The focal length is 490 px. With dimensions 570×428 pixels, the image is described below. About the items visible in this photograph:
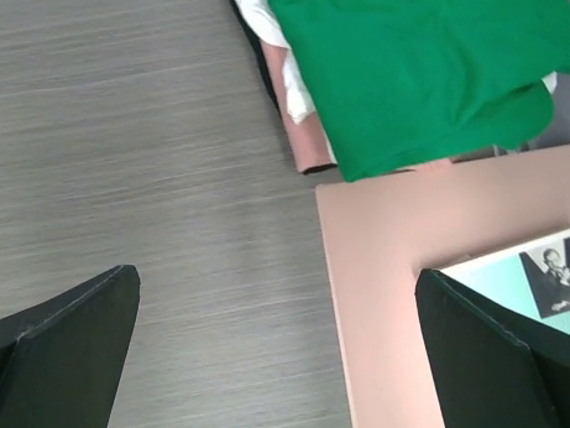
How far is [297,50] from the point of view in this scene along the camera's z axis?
340mm

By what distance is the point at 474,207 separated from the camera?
1.370 ft

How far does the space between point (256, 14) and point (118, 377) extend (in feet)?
1.01

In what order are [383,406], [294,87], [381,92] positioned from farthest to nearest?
[383,406] > [294,87] > [381,92]

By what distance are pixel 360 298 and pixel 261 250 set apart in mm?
95

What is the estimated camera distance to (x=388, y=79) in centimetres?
33.0

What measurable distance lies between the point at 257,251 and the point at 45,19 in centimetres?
27.9

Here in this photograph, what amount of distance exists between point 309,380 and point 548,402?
0.36 m

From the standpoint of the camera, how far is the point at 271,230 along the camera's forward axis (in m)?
0.42

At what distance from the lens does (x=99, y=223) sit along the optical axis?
1.365 ft

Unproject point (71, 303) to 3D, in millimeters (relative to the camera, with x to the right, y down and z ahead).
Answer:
(-47, 20, 106)

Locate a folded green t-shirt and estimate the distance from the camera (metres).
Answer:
[418,34], 0.339 metres

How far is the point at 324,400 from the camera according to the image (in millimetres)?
413

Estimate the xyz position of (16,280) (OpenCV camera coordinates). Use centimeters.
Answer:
(-23.0, 5.7, 41.1)

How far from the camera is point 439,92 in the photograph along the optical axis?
32.8 centimetres

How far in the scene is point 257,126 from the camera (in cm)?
42.5

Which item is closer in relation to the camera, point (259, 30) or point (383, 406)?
point (259, 30)

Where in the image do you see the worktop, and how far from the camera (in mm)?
(72, 109), 422 mm

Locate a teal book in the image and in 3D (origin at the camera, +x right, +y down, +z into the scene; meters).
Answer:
[542, 293], at (0.205, 0.064, 0.383)

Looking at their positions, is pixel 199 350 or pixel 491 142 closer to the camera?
pixel 491 142

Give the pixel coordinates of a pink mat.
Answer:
(406, 231)
